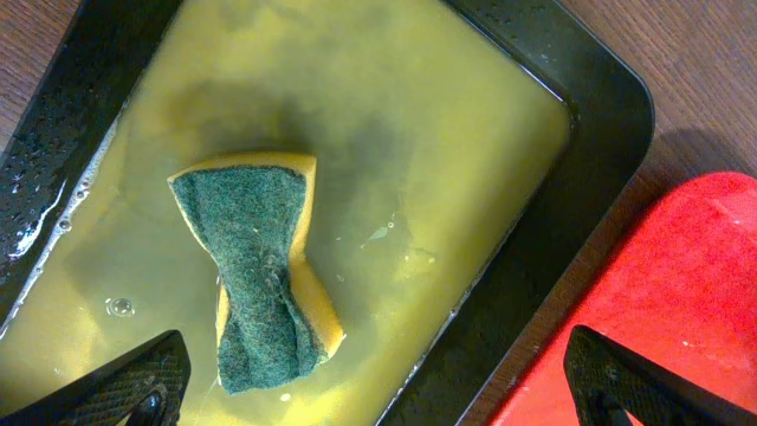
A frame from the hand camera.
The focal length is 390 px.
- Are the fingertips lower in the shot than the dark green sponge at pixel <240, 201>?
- yes
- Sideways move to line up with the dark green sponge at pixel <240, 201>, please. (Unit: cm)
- 5.0 centimeters left
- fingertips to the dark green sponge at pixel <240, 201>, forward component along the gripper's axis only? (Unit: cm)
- about 5.6 centimeters
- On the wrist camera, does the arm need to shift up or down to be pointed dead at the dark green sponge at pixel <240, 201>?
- up
